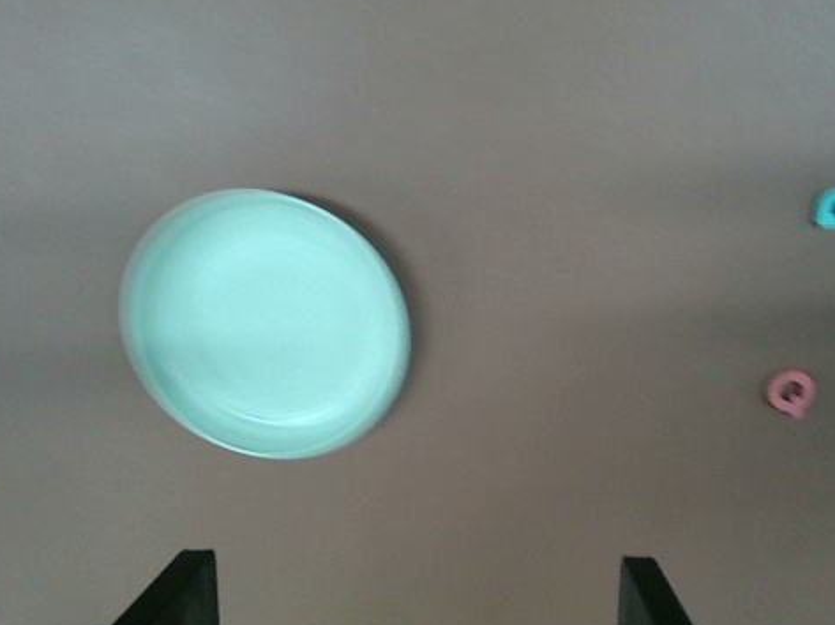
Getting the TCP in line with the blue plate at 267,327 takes 0.135 m to the left and 0.034 m up.
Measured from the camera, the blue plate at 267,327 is 0.507 m away.
